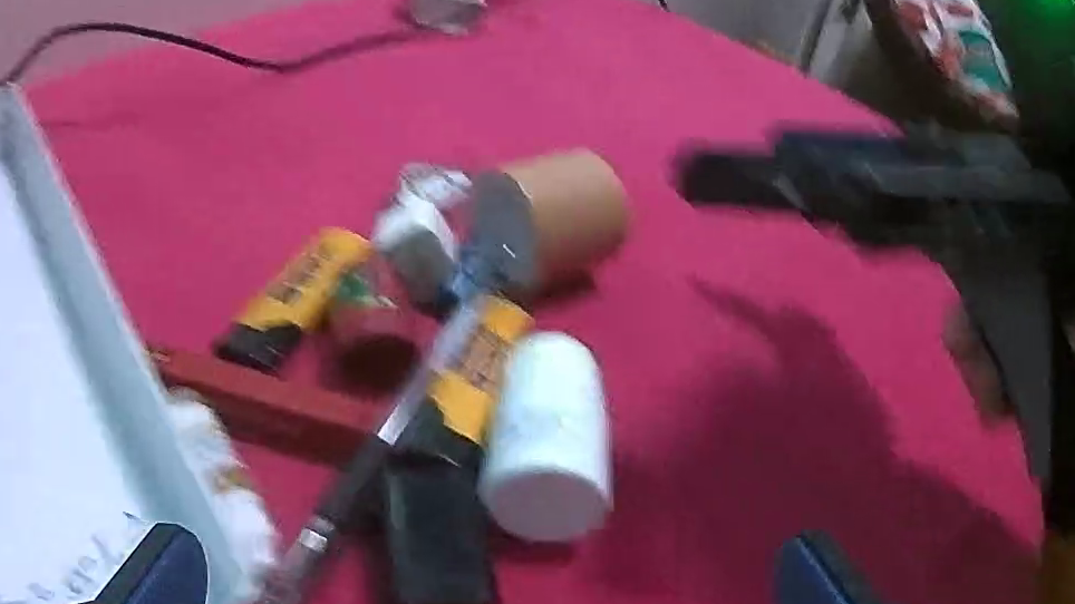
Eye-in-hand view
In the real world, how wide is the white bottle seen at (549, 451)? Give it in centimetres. About 3.6 centimetres
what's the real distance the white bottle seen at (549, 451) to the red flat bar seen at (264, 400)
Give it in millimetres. About 91 millimetres
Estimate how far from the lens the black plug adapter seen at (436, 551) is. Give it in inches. About 7.1 inches
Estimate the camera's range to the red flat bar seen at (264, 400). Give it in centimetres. About 21.0 centimetres
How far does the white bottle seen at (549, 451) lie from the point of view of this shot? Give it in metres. About 0.189 metres
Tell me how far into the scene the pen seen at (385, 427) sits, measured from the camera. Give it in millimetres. About 211 millimetres
